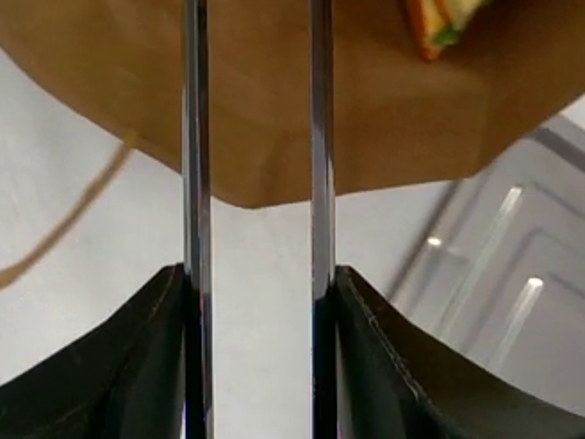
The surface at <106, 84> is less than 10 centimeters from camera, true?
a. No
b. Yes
a.
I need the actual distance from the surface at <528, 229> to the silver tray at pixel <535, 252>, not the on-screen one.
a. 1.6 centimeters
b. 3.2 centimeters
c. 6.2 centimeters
a.
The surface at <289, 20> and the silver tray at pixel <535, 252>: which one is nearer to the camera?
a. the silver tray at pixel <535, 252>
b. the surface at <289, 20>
b.
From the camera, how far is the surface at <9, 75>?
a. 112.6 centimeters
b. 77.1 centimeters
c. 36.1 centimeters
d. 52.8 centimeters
c.
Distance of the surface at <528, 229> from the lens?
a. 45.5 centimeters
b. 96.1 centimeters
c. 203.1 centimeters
a.
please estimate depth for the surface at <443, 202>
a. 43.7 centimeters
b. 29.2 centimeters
a.
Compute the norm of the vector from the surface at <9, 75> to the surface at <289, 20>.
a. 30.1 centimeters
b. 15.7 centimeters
b.
